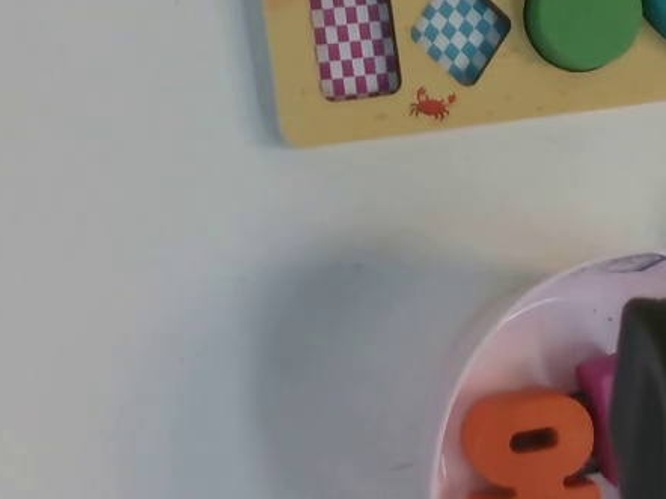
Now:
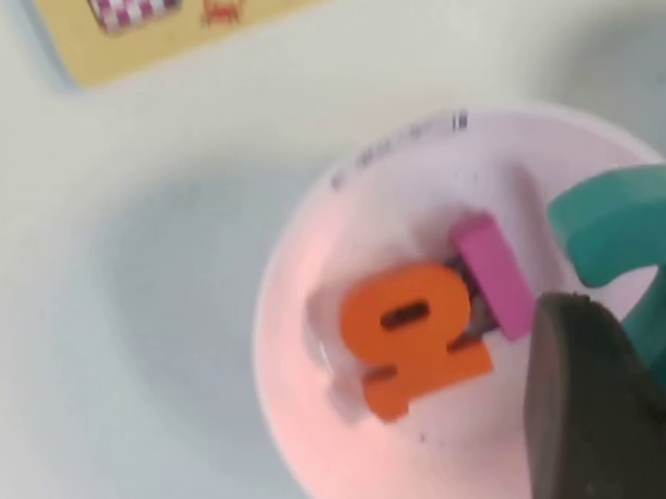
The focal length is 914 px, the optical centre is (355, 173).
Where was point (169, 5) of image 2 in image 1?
[383, 89]
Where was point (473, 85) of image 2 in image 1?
[626, 231]
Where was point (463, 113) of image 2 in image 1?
[664, 259]
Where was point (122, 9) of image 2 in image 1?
[340, 83]
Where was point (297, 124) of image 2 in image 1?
[465, 226]
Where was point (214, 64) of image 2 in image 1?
[406, 152]
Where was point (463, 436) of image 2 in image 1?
out of view
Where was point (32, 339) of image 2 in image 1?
[166, 374]
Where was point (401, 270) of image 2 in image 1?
[536, 388]
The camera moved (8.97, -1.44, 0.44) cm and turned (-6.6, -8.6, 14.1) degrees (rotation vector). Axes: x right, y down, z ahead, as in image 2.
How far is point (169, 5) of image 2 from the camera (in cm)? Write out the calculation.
Match in image 1: (383, 89)
Lens distortion: small
With the camera's turn undone = (383, 89) rotated by (6.6, 8.6, -14.1) degrees = (487, -42)
Disparity in x = 487 - 169 = 318 px
Pixels from centre = 487 - 355 = 132 px
Depth = (focal length * move right - pixels from centre * move ahead) / disparity = (914 * 8.97 - 132 * 0.44) / 318 = (8198.58 - 58.08) / 318 = 8140.5 / 318 = 25.6 cm
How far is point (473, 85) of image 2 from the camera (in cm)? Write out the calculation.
Match in image 1: (626, 231)
Lens distortion: small
With the camera's turn undone = (626, 231) rotated by (6.6, 8.6, -14.1) degrees = (777, 37)
Disparity in x = 777 - 473 = 304 px
Pixels from centre = 777 - 355 = 422 px
Depth = (focal length * move right - pixels from centre * move ahead) / disparity = (914 * 8.97 - 422 * 0.44) / 304 = (8198.58 - 185.68) / 304 = 8012.9 / 304 = 26.4 cm
